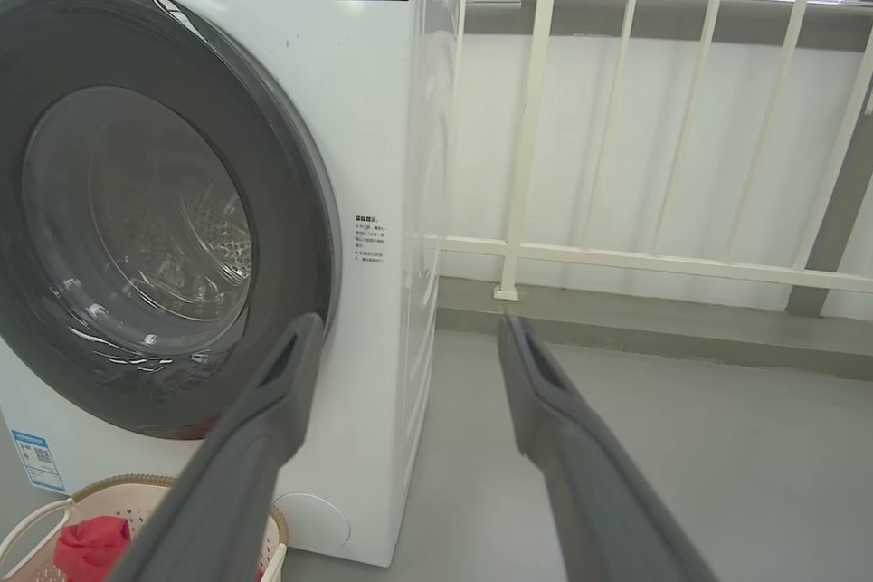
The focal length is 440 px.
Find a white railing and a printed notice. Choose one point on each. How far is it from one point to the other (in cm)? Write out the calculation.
White railing: at (462, 243), depth ≈ 138.1 cm
Printed notice: at (370, 230), depth ≈ 43.3 cm
Difference in the image plane ≈ 25.6 cm
Depth difference = 138.1 - 43.3 = 94.8 cm
Straight-line distance = √(difference in the image plane² + depth difference²) = √(25.6² + 94.8²) = 98.2 cm
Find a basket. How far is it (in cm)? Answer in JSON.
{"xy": [125, 494], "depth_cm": 58.3}
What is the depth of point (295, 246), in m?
0.415
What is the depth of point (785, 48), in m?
1.058
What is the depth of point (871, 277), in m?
1.187
